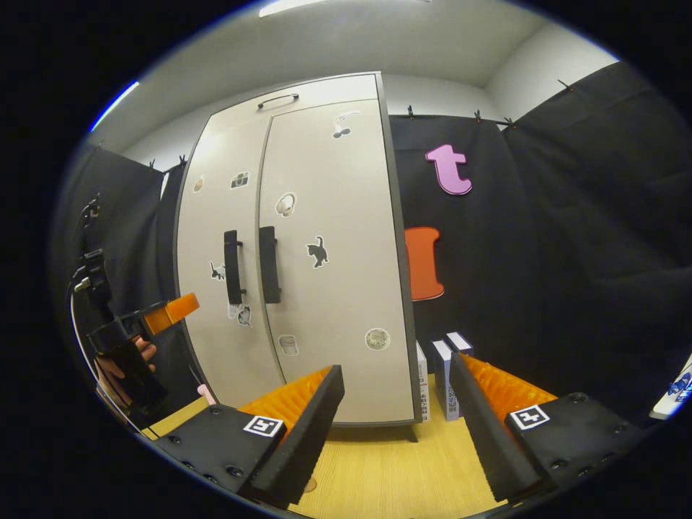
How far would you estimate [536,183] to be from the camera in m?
0.66

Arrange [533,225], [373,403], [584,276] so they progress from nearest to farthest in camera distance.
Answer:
[373,403] < [584,276] < [533,225]

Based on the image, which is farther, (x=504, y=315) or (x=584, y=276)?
(x=504, y=315)

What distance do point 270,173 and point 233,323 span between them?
12.83 inches

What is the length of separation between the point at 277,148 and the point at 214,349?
1.588ft

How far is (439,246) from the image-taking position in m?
0.81

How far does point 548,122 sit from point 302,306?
1.16m

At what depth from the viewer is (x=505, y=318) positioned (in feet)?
2.42

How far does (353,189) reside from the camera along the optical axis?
36.8 centimetres

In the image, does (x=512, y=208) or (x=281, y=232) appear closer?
(x=281, y=232)

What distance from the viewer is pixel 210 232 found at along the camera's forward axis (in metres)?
0.41

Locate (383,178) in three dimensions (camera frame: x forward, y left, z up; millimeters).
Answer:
(363, -59, 155)

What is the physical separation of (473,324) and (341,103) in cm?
93.3

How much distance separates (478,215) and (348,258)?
0.69 meters

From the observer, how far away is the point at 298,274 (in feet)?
1.22

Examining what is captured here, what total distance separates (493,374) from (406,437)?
58.9cm

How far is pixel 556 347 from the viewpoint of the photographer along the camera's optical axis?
56.8 cm

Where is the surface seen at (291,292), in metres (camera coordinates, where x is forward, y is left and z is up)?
(0.371, 0.091, -0.060)

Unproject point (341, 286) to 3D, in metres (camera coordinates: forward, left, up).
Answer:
(0.360, 0.008, -0.048)

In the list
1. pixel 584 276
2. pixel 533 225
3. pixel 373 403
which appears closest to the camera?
pixel 373 403

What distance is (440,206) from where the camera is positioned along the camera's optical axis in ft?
2.66

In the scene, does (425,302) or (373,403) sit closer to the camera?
(373,403)

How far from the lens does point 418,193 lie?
0.83 metres
